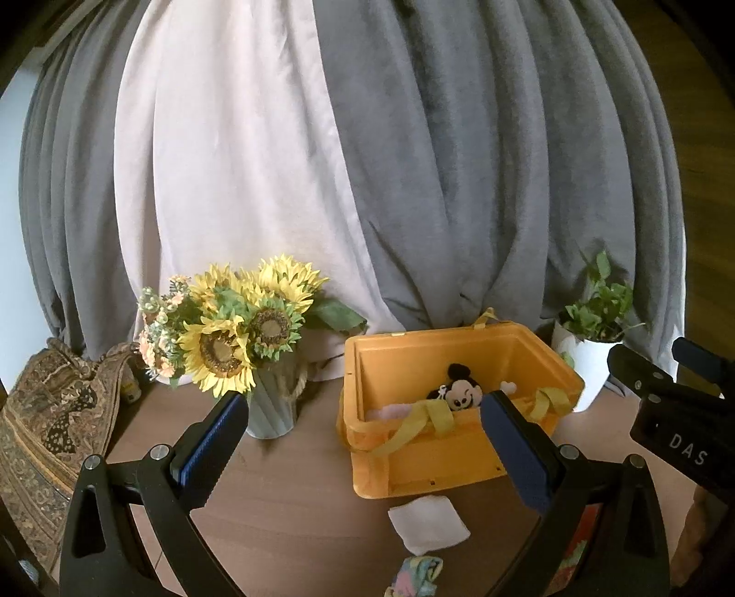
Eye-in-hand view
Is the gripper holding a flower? No, the gripper's jaws are open and empty.
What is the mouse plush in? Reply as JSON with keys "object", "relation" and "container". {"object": "mouse plush", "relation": "in", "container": "orange bin"}
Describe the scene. Black gripper jaws reach over a brown surface that holds an open orange bin with soft toys inside, a metal bucket of sunflowers and other flowers, and a leafy plant in a white pot. Cloths lie in front of the bin, and a patterned fabric is at the left. Grey and pale curtains hang behind everything.
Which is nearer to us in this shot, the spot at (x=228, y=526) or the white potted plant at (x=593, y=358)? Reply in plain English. Between the spot at (x=228, y=526) and the white potted plant at (x=593, y=358), the lens is nearest to the spot at (x=228, y=526).
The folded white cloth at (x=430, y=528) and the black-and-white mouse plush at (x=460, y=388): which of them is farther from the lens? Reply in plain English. For the folded white cloth at (x=430, y=528) versus the black-and-white mouse plush at (x=460, y=388), the deeper object is the black-and-white mouse plush.
